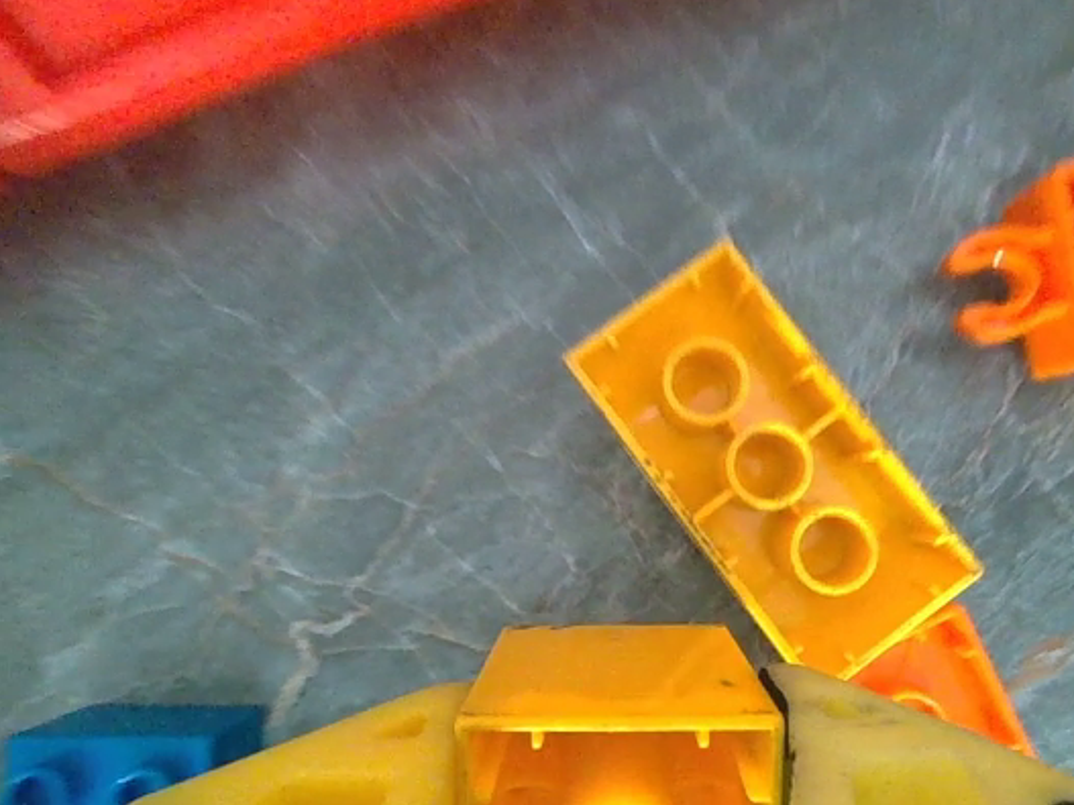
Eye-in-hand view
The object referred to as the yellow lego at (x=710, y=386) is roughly 6.4 centimetres long.
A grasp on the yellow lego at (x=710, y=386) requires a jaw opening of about 3.1 centimetres.
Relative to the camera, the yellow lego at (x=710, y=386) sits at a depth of 12.8 centimetres.
